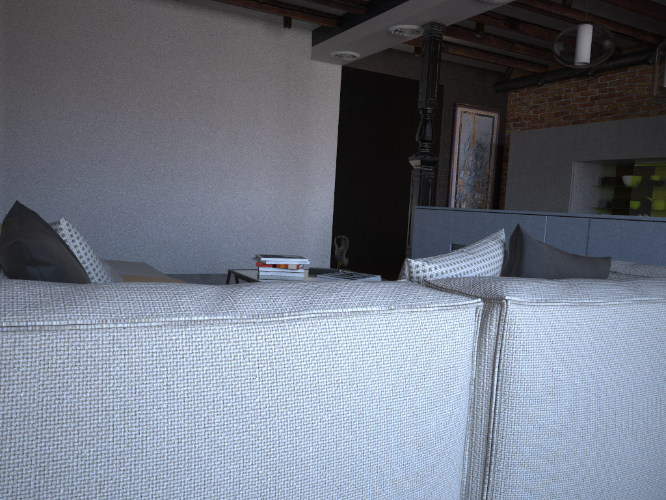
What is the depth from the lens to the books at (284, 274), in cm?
323.8
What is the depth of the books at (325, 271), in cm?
339.0
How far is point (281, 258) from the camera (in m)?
3.22
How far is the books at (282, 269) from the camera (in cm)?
323.6
